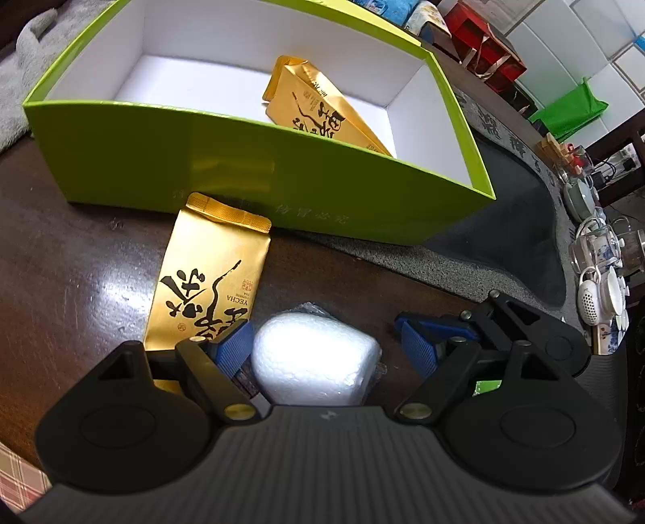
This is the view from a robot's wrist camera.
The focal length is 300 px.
Which one is deeper in the image, the spot at pixel (412,183) or the spot at pixel (555,240)?
The spot at pixel (555,240)
Would you say the spot at pixel (292,371) sits under 9.1 centimetres away from the camera? (yes/no)
No
Please tell me the depth of the spot at pixel (379,109) as seen from the camera.
31.6 centimetres
Can you measure the spot at pixel (458,99) to the spot at pixel (412,183)?
38.6 centimetres
i need the depth for the spot at pixel (289,185)
16.4 centimetres
